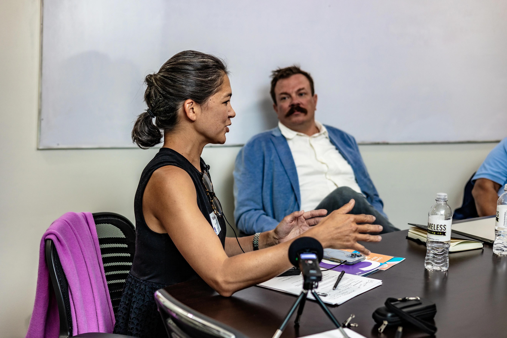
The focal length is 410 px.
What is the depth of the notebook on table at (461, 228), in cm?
164.6
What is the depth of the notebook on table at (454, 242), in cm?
139.5
